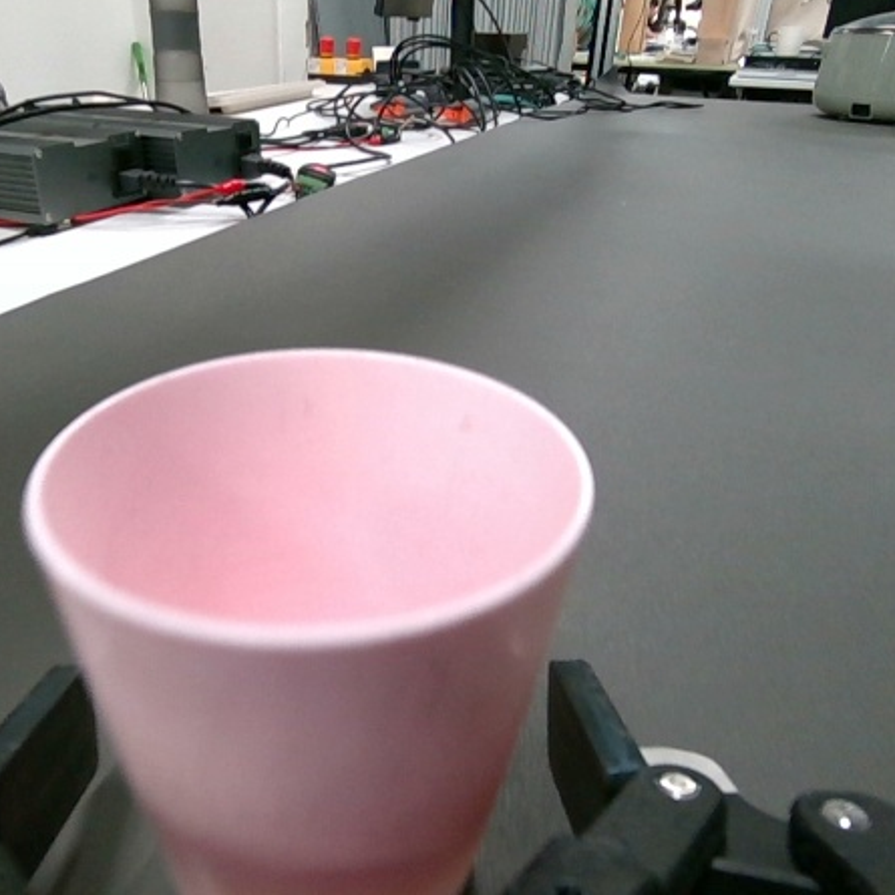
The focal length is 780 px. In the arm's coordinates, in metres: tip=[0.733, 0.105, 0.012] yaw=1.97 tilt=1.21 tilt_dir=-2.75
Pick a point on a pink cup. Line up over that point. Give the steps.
Pink cup: pixel (302, 552)
Where the gripper would land: (326, 715)
Gap right in the image ≈ -0.003 m
Gap up in the image ≈ 0.002 m
Image right, in the arm's axes = (cos(yaw), sin(yaw)) = (cos(1.97), sin(1.97)) = (-0.389, 0.921)
Image up, in the arm's axes = (-sin(yaw), cos(yaw)) = (-0.921, -0.389)
Move = gap right * image right + gap up * image up = -0.003 * (-0.389, 0.921) + 0.002 * (-0.921, -0.389) = (-0.001, -0.004) m
New position = tip + move = (0.733, 0.105) + (-0.001, -0.004) = (0.732, 0.101) m
Distance to move = sqrt((-0.001)^2 + (-0.004)^2) = 0.004 m
Lined up to begin with (within 0.02 m)? 0.004 < 0.02, so yes
